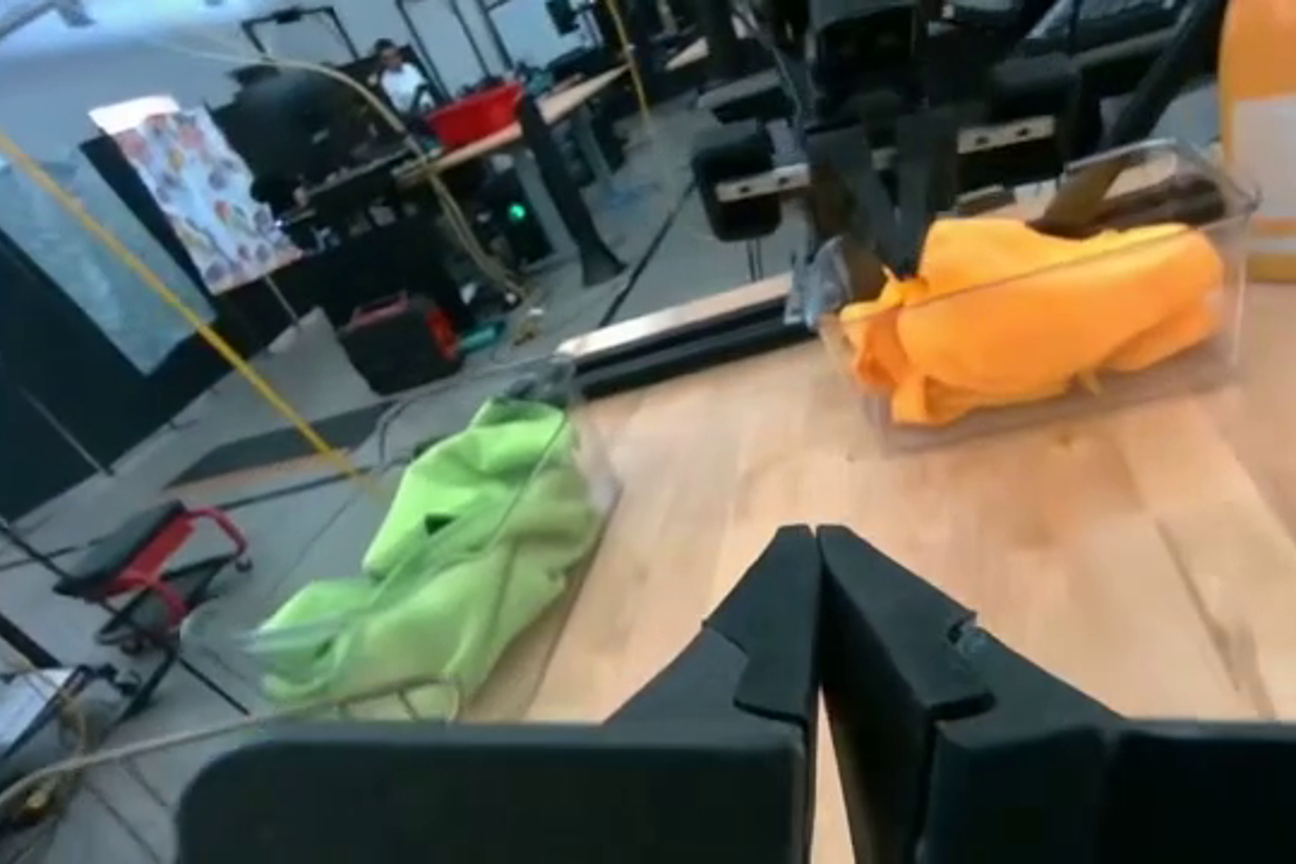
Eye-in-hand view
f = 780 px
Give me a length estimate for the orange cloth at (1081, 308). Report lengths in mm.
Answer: 206
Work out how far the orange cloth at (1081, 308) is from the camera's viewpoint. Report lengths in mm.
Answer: 426
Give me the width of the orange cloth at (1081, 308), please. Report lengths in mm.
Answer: 116
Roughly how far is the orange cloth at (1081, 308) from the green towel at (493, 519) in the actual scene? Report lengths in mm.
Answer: 365
